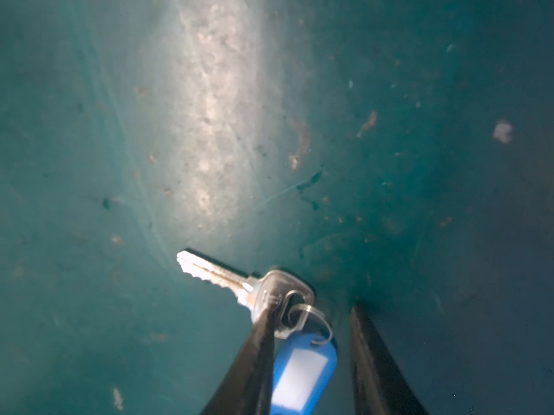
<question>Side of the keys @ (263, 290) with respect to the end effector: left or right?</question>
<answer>left</answer>
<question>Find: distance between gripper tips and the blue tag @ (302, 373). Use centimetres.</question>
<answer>2.0 cm</answer>
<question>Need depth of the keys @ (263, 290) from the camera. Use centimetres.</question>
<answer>9.7 cm</answer>
